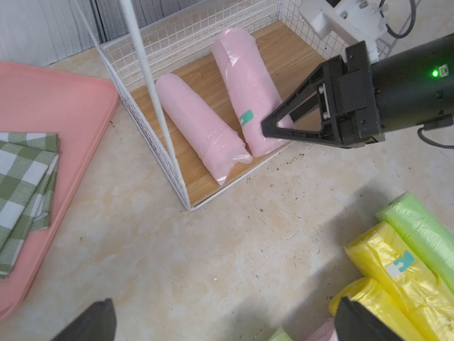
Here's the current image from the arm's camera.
<question>Assuming the camera doesn't move, which way should the pink tray at 17,98 be pushed sideways so it sits in the horizontal centre of the image?</question>
<answer>Right</answer>
<question>The pale pink roll at 216,142 is fixed in place; which horizontal direction should the bottom board at 288,55 be shifted to reach it?</question>
<answer>Left</answer>
<question>In this photo, which way must the bottom board at 288,55 travel vertically to reach the pale pink roll at 216,142: up or down?</question>
<answer>Down</answer>
